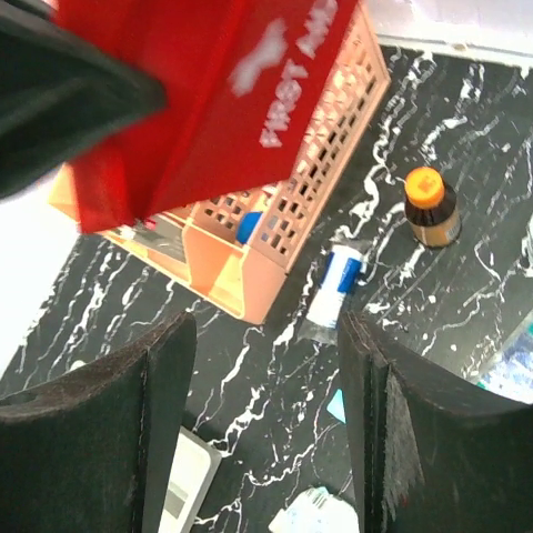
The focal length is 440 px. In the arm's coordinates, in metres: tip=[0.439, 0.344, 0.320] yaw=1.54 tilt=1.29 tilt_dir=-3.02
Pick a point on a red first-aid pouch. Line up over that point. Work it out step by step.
Red first-aid pouch: pixel (242, 67)
Spot straight below the gripper: (419, 392)
Offset right in the picture ≈ -0.005 m
Offset up in the picture ≈ 0.106 m
Picture right, in the arm's axes = (cos(yaw), sin(yaw)) = (cos(1.54), sin(1.54)) = (0.031, 1.000)
Picture up, in the arm's axes = (-sin(yaw), cos(yaw)) = (-1.000, 0.031)
Move = offset right × picture right + offset up × picture up = -0.005 × (0.031, 1.000) + 0.106 × (-1.000, 0.031) = (-0.106, -0.002) m
New position = tip + move = (0.439, 0.344) + (-0.106, -0.002) = (0.333, 0.342) m
Length of the move = √((-0.106)² + (-0.002)²) = 0.106 m
Lined up before the move (within 0.02 m)? 0.106 ≥ 0.02, so no
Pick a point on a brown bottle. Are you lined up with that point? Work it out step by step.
Brown bottle: pixel (430, 205)
Spot straight below the gripper: (419, 392)
Offset right in the picture ≈ 0.041 m
Offset up in the picture ≈ 0.136 m
Picture right, in the arm's axes = (cos(yaw), sin(yaw)) = (cos(1.54), sin(1.54)) = (0.031, 1.000)
Picture up, in the arm's axes = (-sin(yaw), cos(yaw)) = (-1.000, 0.031)
Move = offset right × picture right + offset up × picture up = 0.041 × (0.031, 1.000) + 0.136 × (-1.000, 0.031) = (-0.135, 0.045) m
New position = tip + move = (0.439, 0.344) + (-0.135, 0.045) = (0.304, 0.389) m
Length of the move = √((-0.135)² + 0.045²) = 0.142 m
Lined up (within 0.02 m)? 0.142 ≥ 0.02, so no
